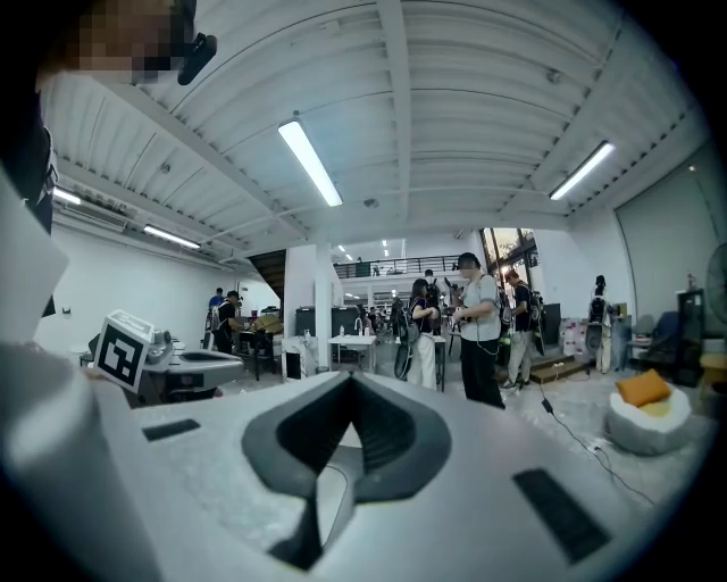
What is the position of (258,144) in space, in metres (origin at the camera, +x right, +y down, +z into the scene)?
(-0.973, -1.460, 1.273)

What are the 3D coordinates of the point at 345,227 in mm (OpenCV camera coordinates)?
(-178, -1140, 3014)

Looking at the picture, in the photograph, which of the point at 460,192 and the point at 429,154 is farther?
the point at 460,192

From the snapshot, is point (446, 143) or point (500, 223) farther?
point (500, 223)

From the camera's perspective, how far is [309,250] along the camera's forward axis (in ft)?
13.11

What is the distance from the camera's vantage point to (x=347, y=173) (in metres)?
1.83

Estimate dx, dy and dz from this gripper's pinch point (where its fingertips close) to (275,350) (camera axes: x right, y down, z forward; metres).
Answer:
(-1.580, 1.139, 3.017)

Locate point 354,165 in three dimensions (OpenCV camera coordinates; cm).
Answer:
(-0.7, -143.1, 170.9)

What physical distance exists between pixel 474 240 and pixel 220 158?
7.47 m

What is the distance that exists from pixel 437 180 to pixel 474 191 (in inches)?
26.27

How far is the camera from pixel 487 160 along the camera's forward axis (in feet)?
4.67

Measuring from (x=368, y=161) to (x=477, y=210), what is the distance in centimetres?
213.6

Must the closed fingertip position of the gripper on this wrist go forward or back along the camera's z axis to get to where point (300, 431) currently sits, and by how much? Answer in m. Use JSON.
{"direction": "back", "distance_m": 0.044}

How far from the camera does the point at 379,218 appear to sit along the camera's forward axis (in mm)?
2879

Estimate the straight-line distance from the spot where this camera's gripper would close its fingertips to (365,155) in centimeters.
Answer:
209.7

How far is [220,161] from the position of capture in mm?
1280

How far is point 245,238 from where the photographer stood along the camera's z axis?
10.812 feet

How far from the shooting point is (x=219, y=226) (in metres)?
2.66

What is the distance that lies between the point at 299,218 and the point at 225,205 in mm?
1228

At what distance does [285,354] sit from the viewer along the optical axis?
2.51 m

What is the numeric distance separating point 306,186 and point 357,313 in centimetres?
214.6

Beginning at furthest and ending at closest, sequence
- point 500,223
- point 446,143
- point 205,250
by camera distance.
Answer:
point 205,250 → point 500,223 → point 446,143

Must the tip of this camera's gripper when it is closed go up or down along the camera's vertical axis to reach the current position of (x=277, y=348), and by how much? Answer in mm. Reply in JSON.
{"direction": "down", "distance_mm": 1094}

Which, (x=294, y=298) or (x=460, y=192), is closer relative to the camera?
(x=460, y=192)

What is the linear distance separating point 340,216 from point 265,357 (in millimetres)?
2942

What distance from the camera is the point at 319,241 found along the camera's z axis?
3.11 metres

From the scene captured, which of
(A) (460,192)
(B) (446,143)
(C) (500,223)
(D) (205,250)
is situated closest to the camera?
(B) (446,143)
